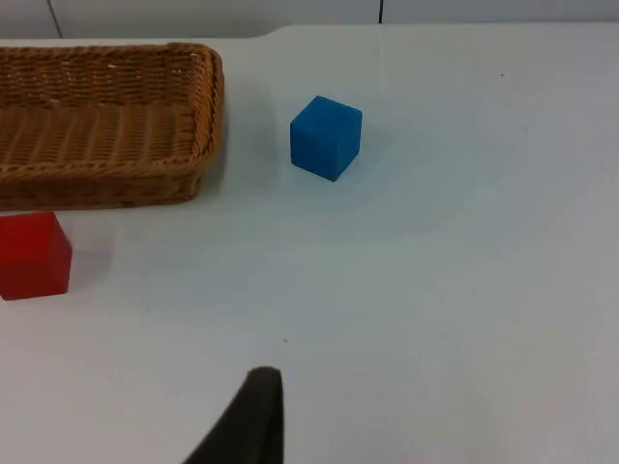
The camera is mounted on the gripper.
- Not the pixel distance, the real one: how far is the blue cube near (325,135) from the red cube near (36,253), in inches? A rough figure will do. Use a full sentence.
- The blue cube near (325,135) and the red cube near (36,253) sit about 10 in from each other.
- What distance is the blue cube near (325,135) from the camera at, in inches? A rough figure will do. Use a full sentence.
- Judging by eye, the blue cube near (325,135) is 21 in from the camera.
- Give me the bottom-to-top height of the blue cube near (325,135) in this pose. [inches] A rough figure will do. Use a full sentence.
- The blue cube near (325,135) rises 2 in from the table.
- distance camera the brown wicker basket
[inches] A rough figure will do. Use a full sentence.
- The estimated depth of the brown wicker basket from the camera is 23 in.
